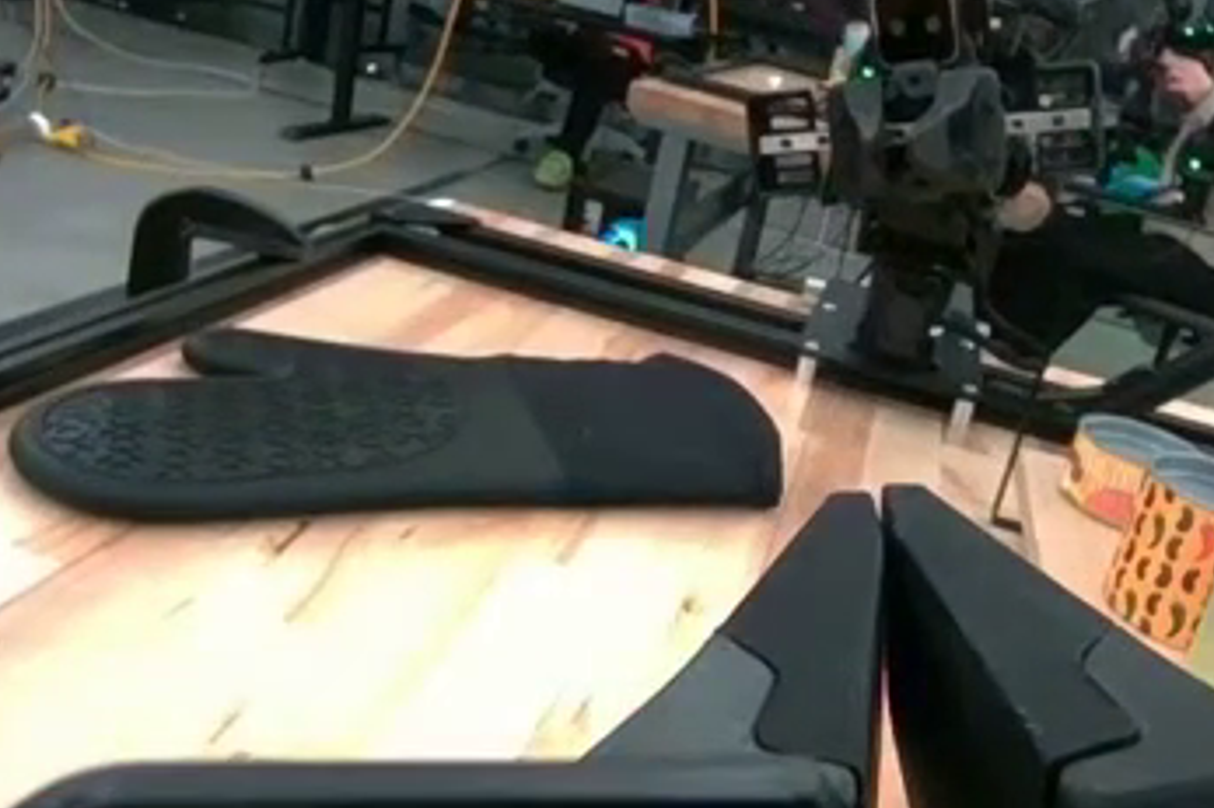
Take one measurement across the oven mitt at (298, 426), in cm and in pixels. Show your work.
Physical size ≈ 33.9 cm
Edges: (15, 426), (774, 426)
Apparent size = 774 - 15 = 759 px
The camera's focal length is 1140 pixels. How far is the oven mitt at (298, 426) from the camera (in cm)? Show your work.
Distance from the camera = focal length × physical size / apparent size = 1140 × 33.9 / 759 = 50.9 cm
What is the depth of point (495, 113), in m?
4.41
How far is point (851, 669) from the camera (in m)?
0.07
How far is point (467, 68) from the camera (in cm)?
436.4
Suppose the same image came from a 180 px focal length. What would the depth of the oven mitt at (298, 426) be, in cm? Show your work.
Distance from the camera = focal length × physical size / apparent size = 180 × 33.9 / 759 = 8.0 cm
